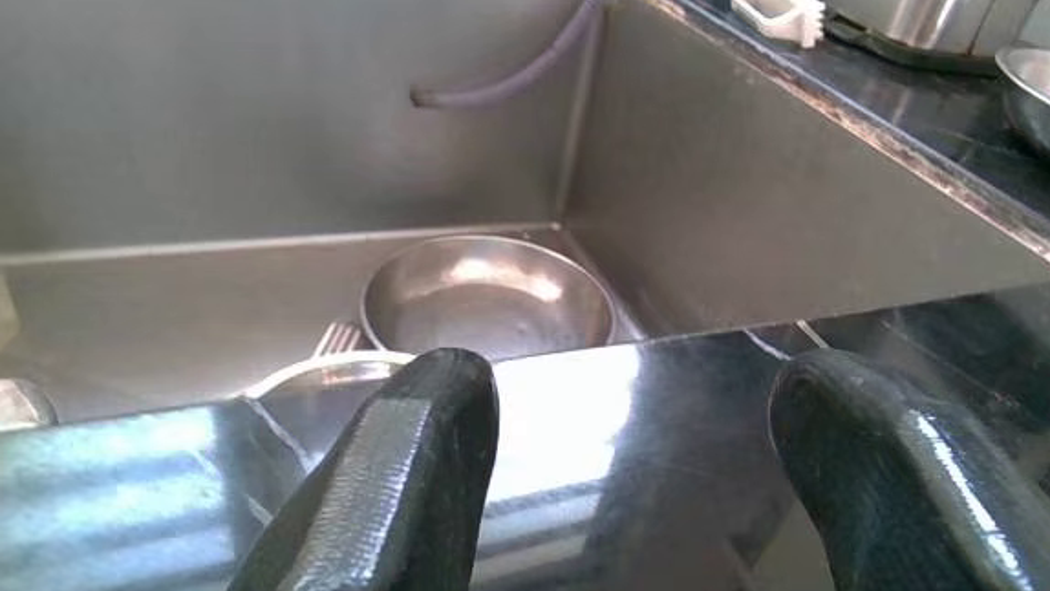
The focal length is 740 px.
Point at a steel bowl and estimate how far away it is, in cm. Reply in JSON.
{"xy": [498, 297], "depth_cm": 55.5}
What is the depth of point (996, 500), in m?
0.063
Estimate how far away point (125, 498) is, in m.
0.116
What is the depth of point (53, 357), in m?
0.432
